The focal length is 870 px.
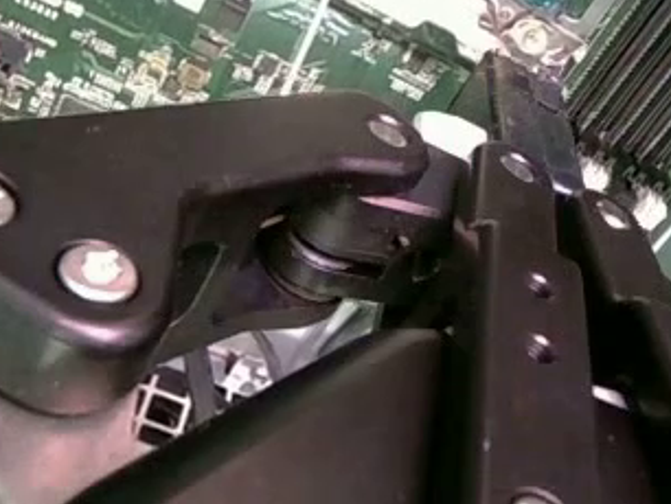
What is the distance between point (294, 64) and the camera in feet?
0.771

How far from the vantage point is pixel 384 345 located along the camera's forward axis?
87 millimetres

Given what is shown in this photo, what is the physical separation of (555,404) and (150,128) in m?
0.050

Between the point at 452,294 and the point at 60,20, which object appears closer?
the point at 452,294

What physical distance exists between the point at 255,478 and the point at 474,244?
0.043m

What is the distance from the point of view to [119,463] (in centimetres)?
7.3

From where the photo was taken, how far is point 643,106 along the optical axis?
0.229 meters

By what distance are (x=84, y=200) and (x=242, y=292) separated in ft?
0.107

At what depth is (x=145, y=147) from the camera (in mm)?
91

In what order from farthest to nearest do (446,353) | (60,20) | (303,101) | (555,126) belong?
1. (60,20)
2. (555,126)
3. (303,101)
4. (446,353)

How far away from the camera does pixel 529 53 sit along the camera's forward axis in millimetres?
219

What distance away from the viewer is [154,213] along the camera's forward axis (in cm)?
8.3

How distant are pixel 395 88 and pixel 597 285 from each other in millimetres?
138

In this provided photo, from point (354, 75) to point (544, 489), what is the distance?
7.10 inches

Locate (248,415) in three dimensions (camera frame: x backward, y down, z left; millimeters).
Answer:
(-74, 13, 7)

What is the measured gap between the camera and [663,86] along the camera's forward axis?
0.740 ft

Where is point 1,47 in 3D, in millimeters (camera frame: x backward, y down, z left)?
(-239, -55, 89)

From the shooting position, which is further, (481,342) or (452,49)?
(452,49)

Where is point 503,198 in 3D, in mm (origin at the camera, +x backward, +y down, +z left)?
(-110, -7, -22)

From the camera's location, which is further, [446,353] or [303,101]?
[303,101]

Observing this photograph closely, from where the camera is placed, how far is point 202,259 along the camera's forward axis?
0.103 meters

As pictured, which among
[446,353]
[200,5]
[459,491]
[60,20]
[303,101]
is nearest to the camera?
[459,491]
